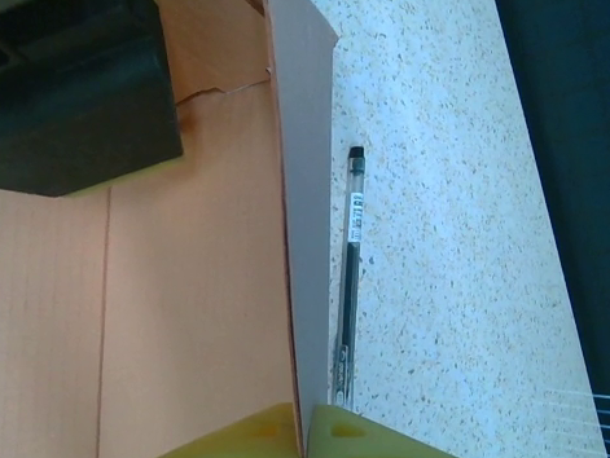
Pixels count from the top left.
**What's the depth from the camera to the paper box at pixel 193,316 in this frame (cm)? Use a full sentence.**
From the lens, the paper box at pixel 193,316 is about 15 centimetres away.

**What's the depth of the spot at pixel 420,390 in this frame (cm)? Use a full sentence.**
From the lens, the spot at pixel 420,390 is about 30 centimetres away.

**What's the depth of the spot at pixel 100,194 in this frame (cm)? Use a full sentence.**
From the lens, the spot at pixel 100,194 is about 17 centimetres away.

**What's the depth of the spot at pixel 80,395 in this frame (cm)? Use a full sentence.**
From the lens, the spot at pixel 80,395 is about 16 centimetres away.

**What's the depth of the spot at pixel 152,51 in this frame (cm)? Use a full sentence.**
From the lens, the spot at pixel 152,51 is about 9 centimetres away.

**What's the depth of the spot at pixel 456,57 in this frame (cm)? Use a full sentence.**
From the lens, the spot at pixel 456,57 is about 37 centimetres away.

